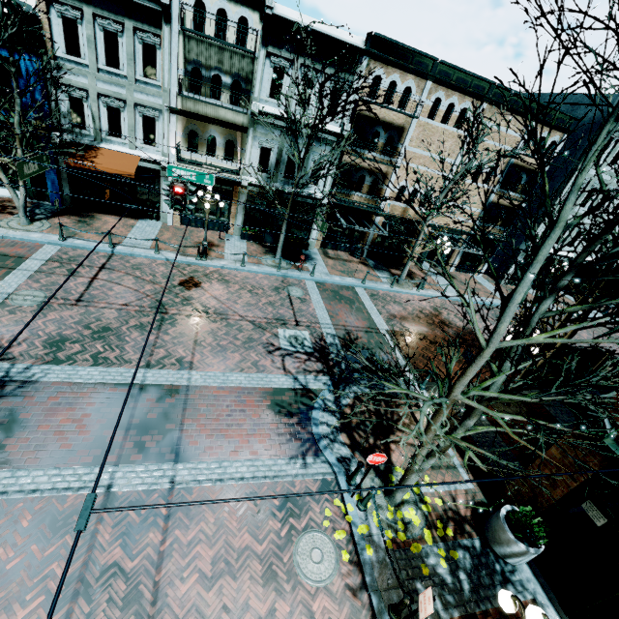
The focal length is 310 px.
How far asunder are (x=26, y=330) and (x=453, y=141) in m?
23.5

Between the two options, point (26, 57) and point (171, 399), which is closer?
point (171, 399)

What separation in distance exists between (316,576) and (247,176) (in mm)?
18288

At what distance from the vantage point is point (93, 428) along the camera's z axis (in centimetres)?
787

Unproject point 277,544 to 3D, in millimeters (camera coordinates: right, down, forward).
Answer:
(-716, 5186, 6844)

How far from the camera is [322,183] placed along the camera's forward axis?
19516mm

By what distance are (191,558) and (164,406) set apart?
389 cm

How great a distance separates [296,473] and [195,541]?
8.98 feet

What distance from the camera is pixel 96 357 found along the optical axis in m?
9.70

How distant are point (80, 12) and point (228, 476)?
19961 millimetres

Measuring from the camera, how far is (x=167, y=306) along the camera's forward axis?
12680 mm

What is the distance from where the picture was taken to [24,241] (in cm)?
1384

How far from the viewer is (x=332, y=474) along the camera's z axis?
850 centimetres

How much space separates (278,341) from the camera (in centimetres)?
1260

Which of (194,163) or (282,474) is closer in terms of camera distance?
(282,474)

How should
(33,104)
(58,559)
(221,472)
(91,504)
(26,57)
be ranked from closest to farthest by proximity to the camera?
(91,504) → (58,559) → (221,472) → (26,57) → (33,104)

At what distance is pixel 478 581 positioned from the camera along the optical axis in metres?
7.12

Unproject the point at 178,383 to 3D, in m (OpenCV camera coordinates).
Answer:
(-4.10, 2.31, 9.67)

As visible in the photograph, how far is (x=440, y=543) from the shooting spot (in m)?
7.61

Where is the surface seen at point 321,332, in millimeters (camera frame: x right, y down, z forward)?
(545, 1024, 13945)

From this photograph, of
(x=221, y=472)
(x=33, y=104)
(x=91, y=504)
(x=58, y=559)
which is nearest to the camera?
(x=91, y=504)

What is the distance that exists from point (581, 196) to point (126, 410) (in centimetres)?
3064

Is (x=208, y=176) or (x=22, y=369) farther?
(x=208, y=176)
